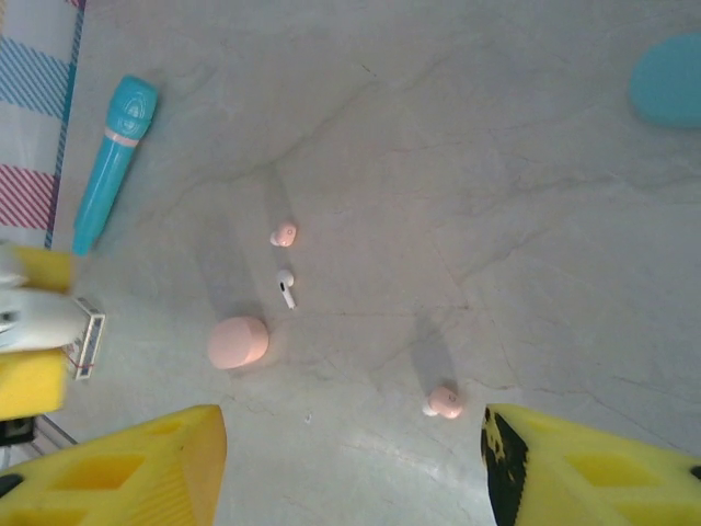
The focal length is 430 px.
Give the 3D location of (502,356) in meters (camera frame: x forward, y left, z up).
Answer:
(0.268, -0.098, -0.057)

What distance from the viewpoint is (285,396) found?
1.190ft

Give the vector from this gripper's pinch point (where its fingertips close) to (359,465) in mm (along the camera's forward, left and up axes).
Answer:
(226, -9, -114)

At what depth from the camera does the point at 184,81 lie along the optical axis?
47.2 cm

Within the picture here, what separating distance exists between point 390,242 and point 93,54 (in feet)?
1.813

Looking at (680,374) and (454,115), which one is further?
(454,115)

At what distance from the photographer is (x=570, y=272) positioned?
0.817 feet

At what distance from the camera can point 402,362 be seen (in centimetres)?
30.5

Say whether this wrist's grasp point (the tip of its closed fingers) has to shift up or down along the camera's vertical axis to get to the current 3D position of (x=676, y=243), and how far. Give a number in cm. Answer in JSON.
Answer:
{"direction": "up", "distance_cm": 4.6}

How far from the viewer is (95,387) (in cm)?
53.6

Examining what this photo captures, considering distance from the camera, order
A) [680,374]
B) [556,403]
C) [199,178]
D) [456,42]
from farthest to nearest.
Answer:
1. [199,178]
2. [456,42]
3. [556,403]
4. [680,374]

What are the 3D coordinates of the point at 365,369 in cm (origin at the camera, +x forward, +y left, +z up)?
(32.1, -1.5, -7.9)

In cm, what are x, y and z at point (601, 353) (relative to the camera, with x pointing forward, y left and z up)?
(23.8, -14.3, -4.9)

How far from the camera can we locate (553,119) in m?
0.259

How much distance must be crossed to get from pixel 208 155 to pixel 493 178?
291 mm

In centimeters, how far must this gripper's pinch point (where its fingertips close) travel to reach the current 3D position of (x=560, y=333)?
20.0

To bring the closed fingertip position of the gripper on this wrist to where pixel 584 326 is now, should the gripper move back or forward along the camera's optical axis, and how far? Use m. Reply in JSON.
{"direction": "forward", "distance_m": 0.151}

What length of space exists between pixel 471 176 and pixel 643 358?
5.68 inches

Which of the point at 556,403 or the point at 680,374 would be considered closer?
the point at 680,374

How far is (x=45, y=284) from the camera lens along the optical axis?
0.538 ft

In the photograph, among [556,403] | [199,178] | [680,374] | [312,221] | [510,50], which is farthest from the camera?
[199,178]

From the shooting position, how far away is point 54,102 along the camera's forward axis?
65.8 centimetres

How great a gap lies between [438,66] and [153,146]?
0.348m

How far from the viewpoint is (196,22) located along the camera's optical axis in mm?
468

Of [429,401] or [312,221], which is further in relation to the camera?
[312,221]

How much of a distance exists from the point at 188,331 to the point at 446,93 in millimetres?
329

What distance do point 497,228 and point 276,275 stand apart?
0.625 feet
